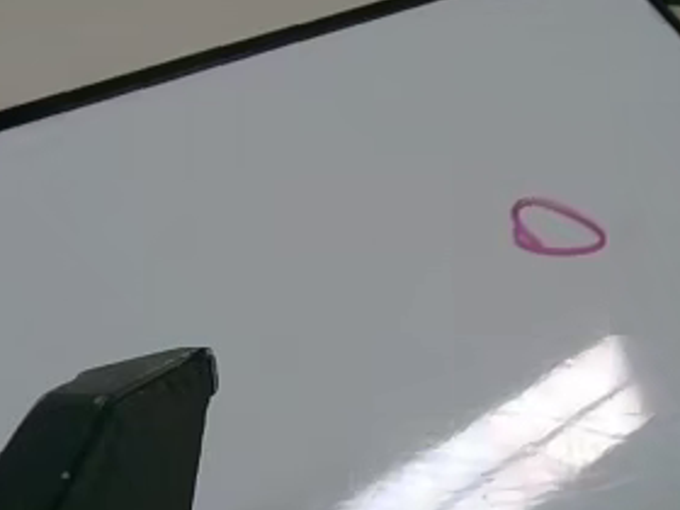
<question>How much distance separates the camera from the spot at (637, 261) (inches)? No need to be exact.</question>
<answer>The camera is 9 in from the spot at (637, 261).</answer>
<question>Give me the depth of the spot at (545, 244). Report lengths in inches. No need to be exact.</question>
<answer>About 9 in.</answer>
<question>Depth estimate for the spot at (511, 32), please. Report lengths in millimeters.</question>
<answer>257 mm or so.</answer>
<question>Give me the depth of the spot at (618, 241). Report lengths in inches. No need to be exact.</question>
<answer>Around 9 in.</answer>
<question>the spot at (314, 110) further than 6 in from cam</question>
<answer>yes</answer>
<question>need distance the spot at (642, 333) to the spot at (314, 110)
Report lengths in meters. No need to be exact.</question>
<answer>Around 0.09 m.</answer>
